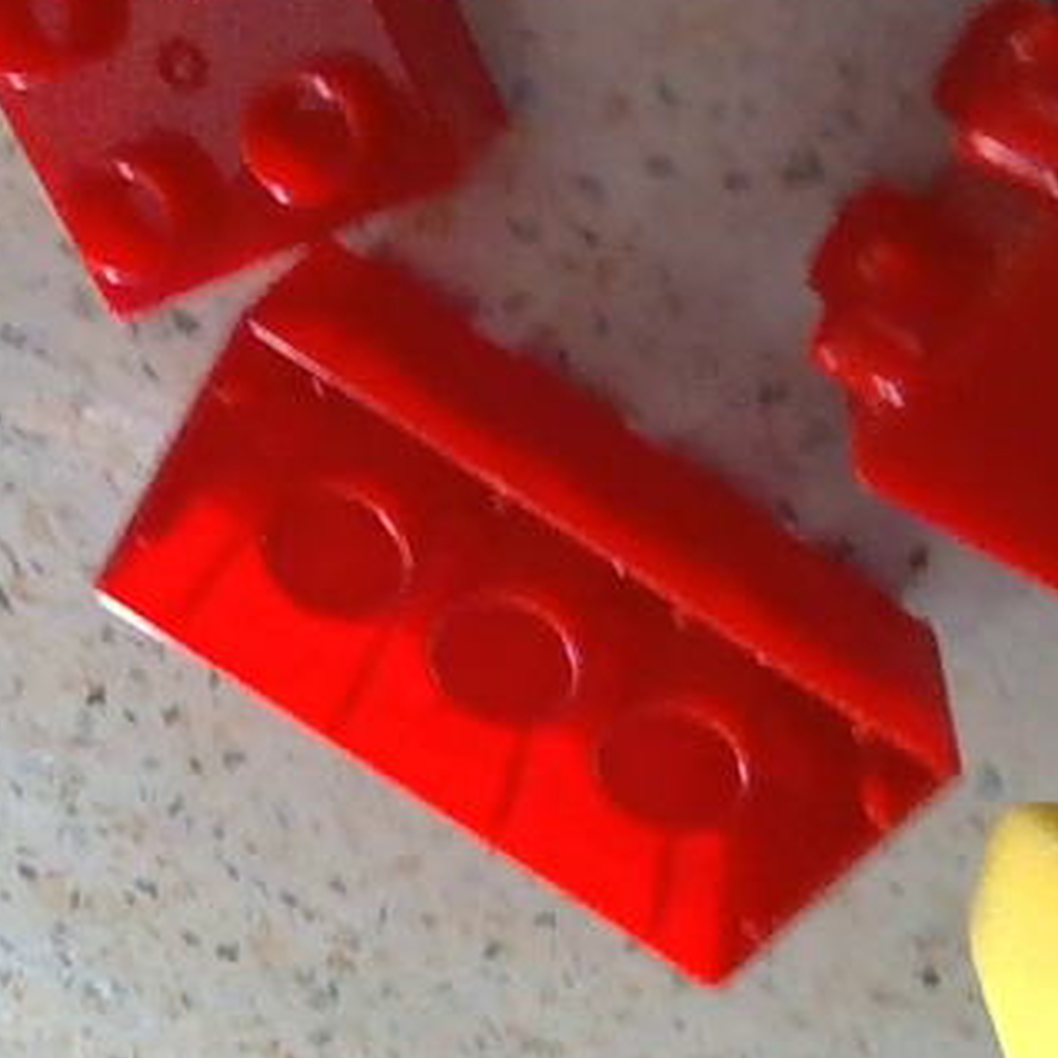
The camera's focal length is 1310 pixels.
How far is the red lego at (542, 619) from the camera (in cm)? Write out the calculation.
Real size ≈ 6.3 cm
Edges: (200, 402), (880, 834)
Apparent size = √((880 - 200)² + (834 - 402)²) = 806 px
Distance = focal length · real size / apparent size = 1310 · 6.3 / 806 = 10.2 cm
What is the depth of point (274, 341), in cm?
9.8
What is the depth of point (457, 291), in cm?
11.7
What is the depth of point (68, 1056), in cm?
17.5
